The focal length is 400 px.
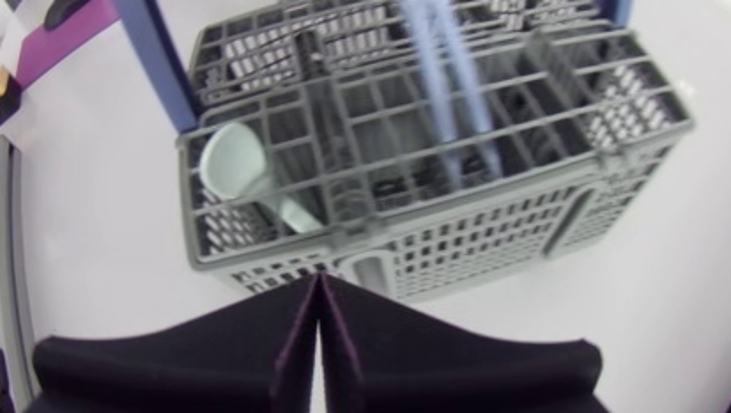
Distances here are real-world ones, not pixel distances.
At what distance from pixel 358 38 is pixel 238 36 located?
6.3cm

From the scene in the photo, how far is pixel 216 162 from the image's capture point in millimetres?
120

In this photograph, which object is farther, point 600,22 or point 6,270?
point 6,270

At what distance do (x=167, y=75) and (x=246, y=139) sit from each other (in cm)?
4.3

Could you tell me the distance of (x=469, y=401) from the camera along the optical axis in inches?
1.75

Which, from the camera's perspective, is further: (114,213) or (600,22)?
(114,213)

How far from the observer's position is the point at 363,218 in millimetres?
131

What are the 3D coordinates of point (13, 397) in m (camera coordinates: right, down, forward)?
(-0.237, 0.142, 0.175)

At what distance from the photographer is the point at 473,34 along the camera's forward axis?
0.17 m

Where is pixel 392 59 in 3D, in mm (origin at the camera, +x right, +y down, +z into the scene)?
(12, -63, 165)

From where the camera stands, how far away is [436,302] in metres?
0.23

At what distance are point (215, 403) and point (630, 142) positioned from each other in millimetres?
159

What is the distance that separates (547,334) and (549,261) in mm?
46

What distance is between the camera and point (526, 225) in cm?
17.0

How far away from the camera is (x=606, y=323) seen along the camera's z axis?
8.23 inches

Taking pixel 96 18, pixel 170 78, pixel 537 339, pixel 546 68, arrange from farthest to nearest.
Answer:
pixel 96 18
pixel 537 339
pixel 546 68
pixel 170 78

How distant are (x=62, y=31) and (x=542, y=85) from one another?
72.2 centimetres

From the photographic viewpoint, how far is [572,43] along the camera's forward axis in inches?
6.13

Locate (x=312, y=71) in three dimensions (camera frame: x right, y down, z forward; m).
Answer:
(-0.022, -0.058, 0.165)

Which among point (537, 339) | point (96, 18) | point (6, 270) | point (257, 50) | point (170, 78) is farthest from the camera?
point (96, 18)

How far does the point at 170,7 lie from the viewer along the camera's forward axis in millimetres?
451

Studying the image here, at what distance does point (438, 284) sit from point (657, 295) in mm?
156

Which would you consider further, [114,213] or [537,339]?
[114,213]
